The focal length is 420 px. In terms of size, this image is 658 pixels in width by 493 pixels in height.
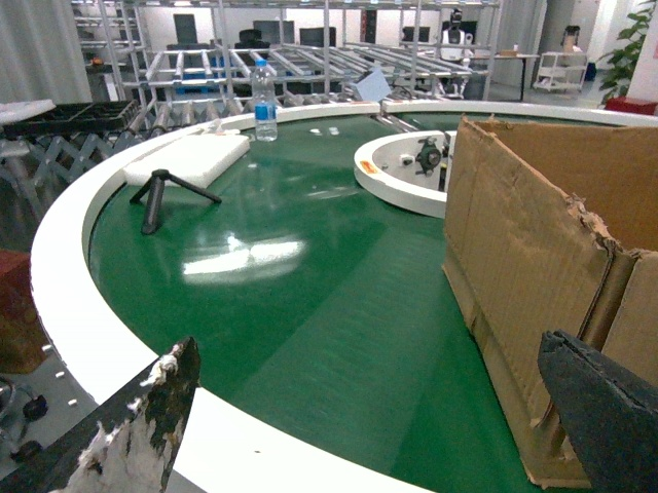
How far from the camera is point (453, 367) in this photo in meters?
0.411

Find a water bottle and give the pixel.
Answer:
[264, 100]

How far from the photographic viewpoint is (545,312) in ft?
0.885

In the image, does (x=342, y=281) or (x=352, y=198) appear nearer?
(x=342, y=281)

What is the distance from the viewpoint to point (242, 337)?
0.454 m

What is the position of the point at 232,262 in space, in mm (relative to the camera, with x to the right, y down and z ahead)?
(-153, 10, 599)

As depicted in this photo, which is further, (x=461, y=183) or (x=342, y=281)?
(x=342, y=281)

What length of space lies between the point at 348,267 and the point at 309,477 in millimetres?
344

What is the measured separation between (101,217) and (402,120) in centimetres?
107.5

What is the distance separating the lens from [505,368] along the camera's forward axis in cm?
35.0

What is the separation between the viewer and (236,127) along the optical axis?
127.6 cm

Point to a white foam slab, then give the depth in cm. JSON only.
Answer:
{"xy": [191, 159], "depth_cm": 93.3}

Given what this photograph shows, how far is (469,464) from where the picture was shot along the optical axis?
32.0 cm

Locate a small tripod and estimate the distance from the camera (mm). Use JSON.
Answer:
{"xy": [159, 195], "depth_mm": 707}

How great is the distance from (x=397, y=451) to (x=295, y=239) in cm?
39.6

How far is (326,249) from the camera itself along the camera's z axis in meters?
0.632

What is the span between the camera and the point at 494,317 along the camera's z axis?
0.363m

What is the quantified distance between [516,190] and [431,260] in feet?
0.920

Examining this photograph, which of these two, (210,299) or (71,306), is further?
(210,299)

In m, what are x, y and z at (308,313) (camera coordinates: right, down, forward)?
(-0.035, 0.069, 0.490)
